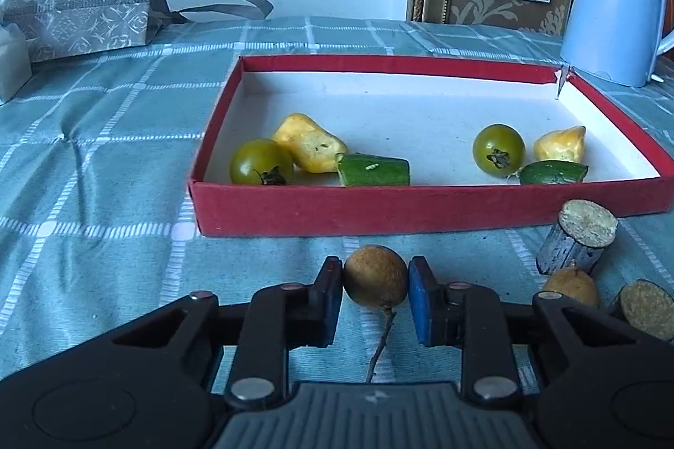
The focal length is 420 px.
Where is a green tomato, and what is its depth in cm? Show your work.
Location: (497, 150)
Endpoints: (480, 131), (518, 170)
Size in the image = sqrt((518 - 480)**2 + (170 - 131)**2) = 54 px
True size ~ 3.4 cm
Depth = focal length * true size / size in the image = 420 * 3.4 / 54 = 26.4 cm
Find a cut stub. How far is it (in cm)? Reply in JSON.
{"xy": [583, 230], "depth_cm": 18.4}
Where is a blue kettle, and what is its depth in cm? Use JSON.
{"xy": [614, 40], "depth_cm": 49.6}
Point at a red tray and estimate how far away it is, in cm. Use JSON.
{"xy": [421, 110], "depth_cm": 33.4}
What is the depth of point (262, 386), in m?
0.060
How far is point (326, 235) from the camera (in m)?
0.204
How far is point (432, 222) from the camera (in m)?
0.208
